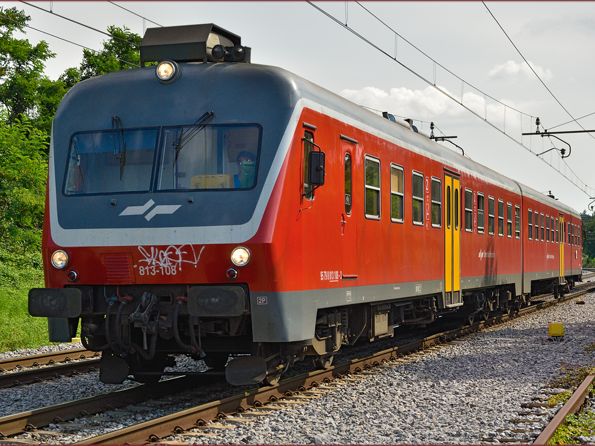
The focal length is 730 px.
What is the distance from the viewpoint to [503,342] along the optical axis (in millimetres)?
14426

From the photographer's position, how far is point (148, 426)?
6.31 m

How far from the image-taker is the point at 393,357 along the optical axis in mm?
11872

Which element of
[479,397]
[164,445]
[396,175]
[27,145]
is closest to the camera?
[164,445]

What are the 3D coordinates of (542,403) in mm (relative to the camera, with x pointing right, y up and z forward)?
(2657, -1963, 8060)

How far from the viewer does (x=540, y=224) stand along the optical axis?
77.1 feet

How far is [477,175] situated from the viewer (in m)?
16.1

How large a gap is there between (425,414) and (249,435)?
2.12m

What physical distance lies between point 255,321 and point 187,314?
71 cm

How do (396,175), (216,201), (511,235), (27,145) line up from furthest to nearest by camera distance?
(27,145) → (511,235) → (396,175) → (216,201)

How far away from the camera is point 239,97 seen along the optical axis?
7757 millimetres

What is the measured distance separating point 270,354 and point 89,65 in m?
27.9

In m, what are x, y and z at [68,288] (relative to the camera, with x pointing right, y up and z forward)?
(-2.40, -0.69, 7.62)

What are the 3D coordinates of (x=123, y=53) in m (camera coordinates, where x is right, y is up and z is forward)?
(-7.63, 7.43, 31.95)

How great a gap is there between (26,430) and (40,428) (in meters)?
0.21

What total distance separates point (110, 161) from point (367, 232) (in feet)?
11.8

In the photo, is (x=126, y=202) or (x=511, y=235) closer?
(x=126, y=202)

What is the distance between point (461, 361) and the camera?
11.8m

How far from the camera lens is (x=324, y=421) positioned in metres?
7.23

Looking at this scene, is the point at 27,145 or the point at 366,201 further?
the point at 27,145

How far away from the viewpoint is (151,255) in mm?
7461

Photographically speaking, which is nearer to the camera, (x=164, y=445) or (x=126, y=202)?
(x=164, y=445)

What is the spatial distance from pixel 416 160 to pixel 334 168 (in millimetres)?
3534
